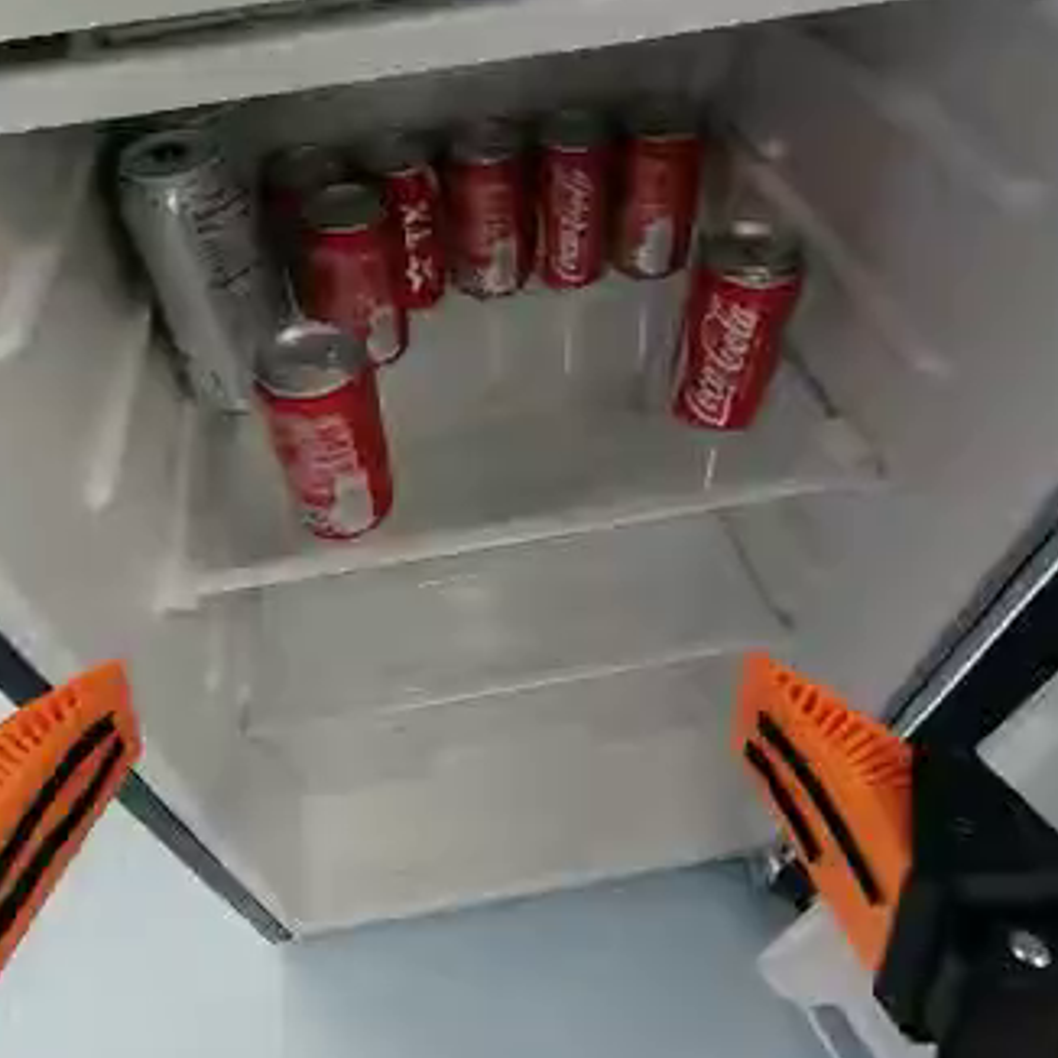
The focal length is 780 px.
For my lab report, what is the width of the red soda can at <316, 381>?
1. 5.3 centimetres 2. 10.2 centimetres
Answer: 1
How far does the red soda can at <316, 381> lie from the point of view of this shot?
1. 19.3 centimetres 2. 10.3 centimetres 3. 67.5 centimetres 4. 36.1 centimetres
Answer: 4
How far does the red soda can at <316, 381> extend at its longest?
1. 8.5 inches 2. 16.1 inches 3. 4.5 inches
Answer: 3
